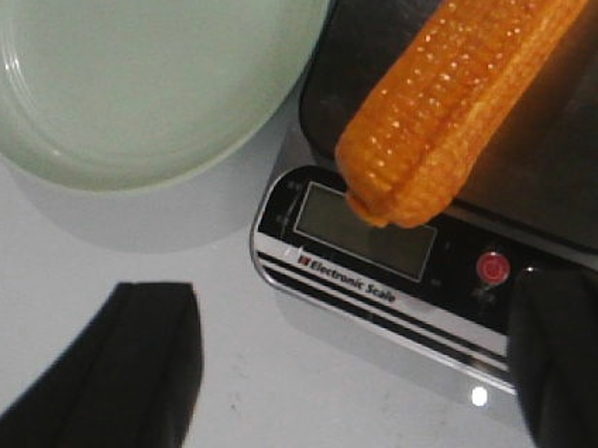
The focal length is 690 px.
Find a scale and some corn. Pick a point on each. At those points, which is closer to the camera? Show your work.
Scale: at (578, 175), depth: about 23.8 cm
Corn: at (413, 141), depth: about 21.5 cm
Compare the depths: 21.5 < 23.8
Answer: corn
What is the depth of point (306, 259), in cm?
27.4
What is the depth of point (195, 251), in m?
0.312
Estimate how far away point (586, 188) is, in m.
0.237
